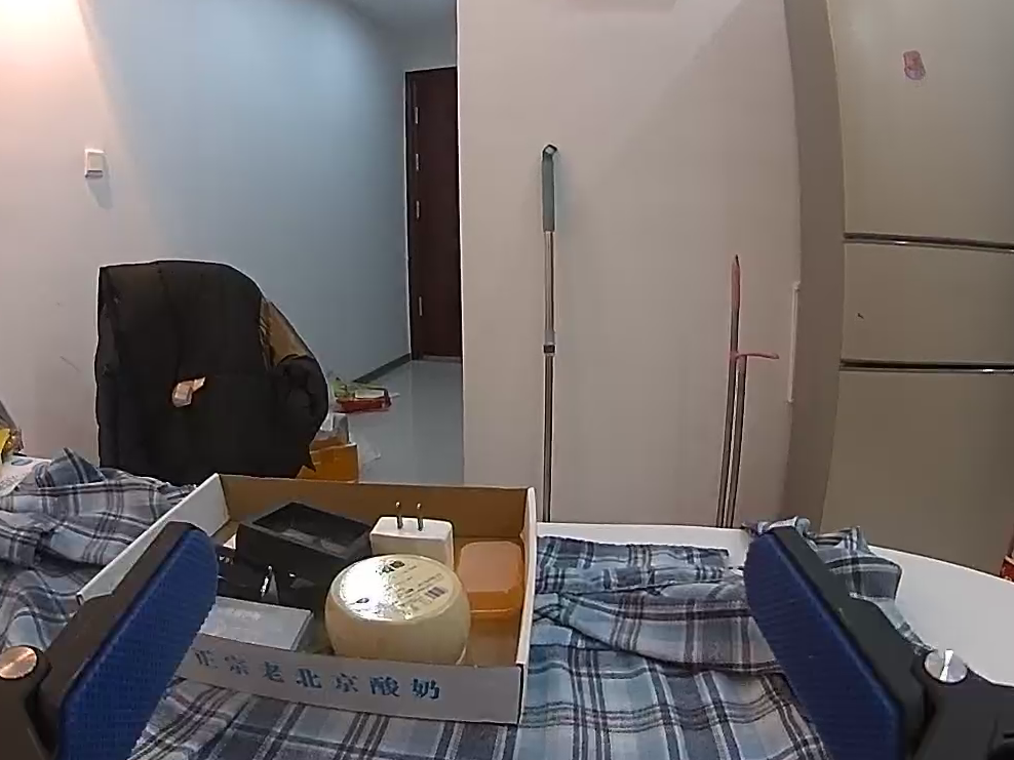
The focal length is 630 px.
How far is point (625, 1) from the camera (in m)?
1.523
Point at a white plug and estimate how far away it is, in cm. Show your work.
Position in the image: (413, 540)
Edges: (371, 531), (454, 544)
Span in pixels = √((454 − 371)² + (544 − 531)²) = 84 px
Physical span ≈ 4.9 cm
Depth = focal length × physical span / span in pixels = 630 × 4.9 / 84 = 36.8 cm
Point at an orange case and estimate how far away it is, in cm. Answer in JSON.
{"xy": [492, 577], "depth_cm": 35.1}
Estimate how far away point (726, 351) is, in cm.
159.8
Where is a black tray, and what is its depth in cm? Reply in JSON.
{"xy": [302, 534], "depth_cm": 33.9}
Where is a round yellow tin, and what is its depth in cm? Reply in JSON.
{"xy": [399, 608], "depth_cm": 27.7}
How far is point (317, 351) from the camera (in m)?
3.426
